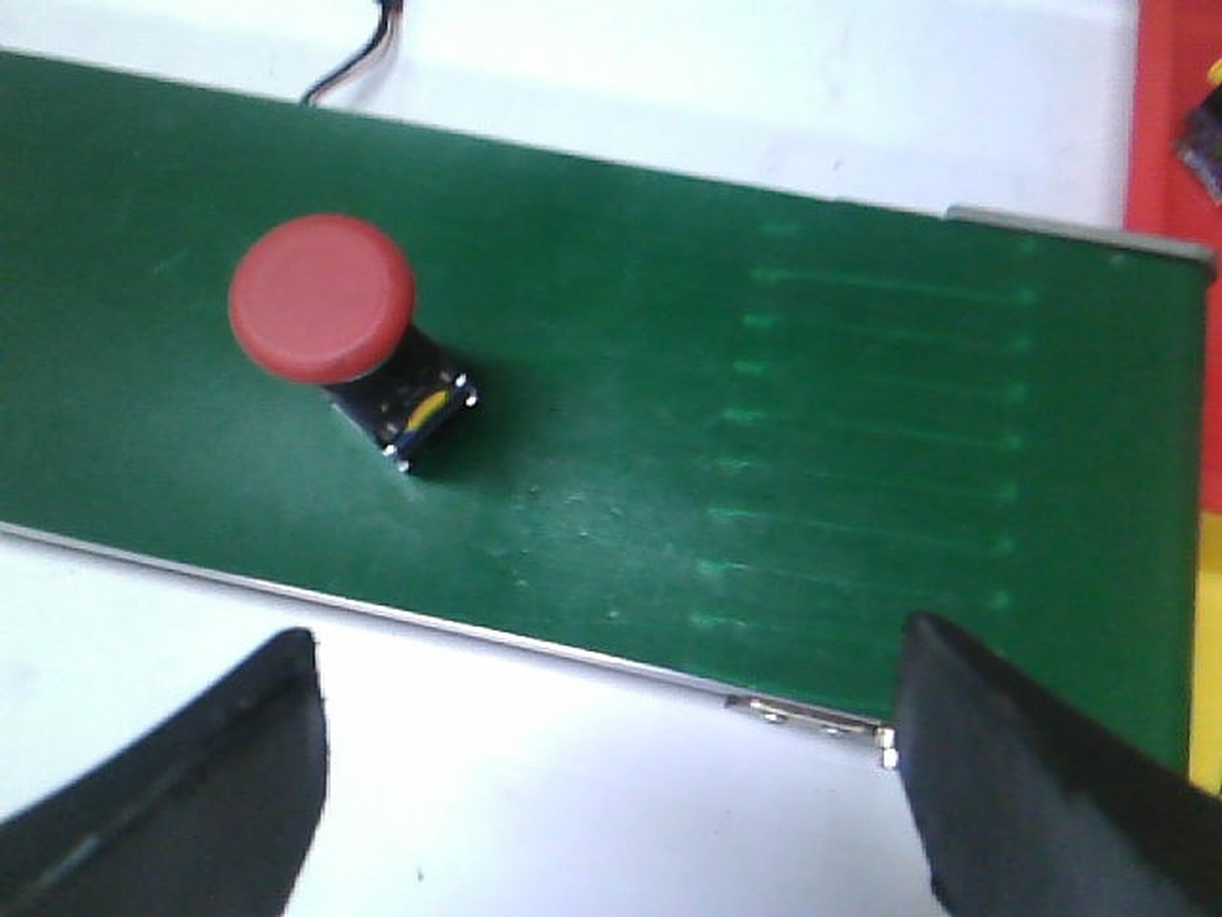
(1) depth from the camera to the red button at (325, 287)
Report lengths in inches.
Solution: 7.8 inches
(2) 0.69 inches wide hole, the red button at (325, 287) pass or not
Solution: no
